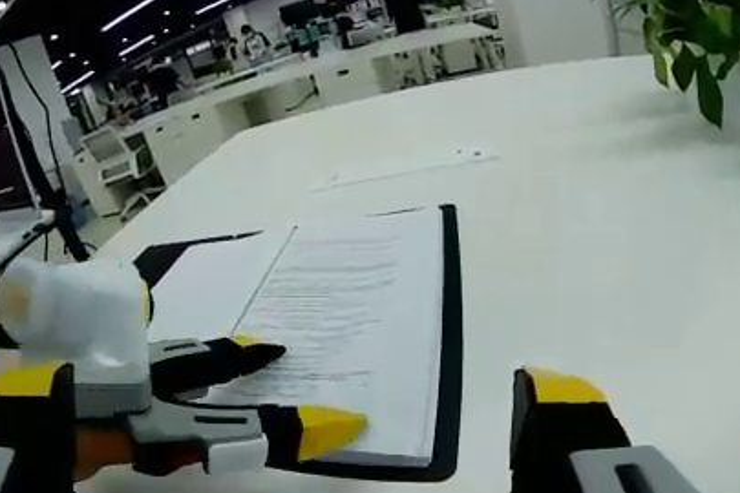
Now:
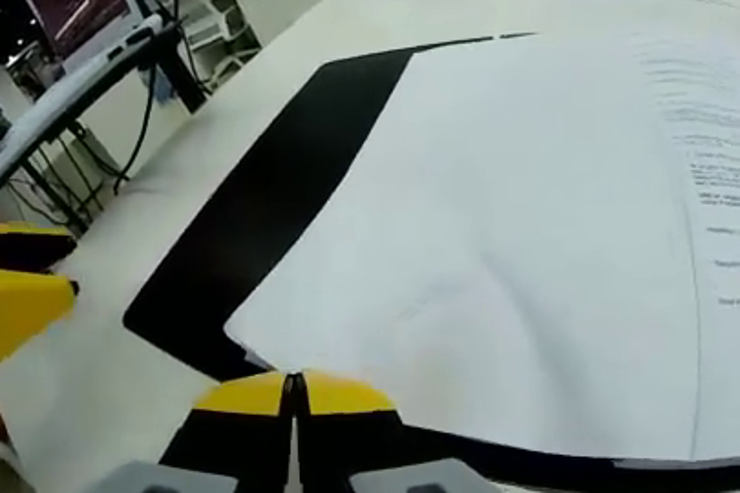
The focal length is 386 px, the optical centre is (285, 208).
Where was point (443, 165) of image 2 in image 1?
[157, 319]
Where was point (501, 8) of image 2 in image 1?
[259, 207]
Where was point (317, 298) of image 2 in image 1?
hidden
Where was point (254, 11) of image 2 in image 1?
[161, 153]
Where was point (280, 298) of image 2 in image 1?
hidden
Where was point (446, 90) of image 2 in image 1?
[184, 276]
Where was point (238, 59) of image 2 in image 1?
[145, 195]
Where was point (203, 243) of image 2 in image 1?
hidden
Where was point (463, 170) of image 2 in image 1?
[161, 322]
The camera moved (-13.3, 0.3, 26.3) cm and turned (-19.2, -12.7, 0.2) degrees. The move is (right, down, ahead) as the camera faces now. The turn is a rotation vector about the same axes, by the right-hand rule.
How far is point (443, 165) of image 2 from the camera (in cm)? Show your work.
In image 1: (157, 319)
Lens distortion: too large to triangulate
Depth ≈ 19.1 cm
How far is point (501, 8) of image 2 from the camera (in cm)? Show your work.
In image 1: (259, 207)
Lens distortion: too large to triangulate
Depth ≈ 31.6 cm
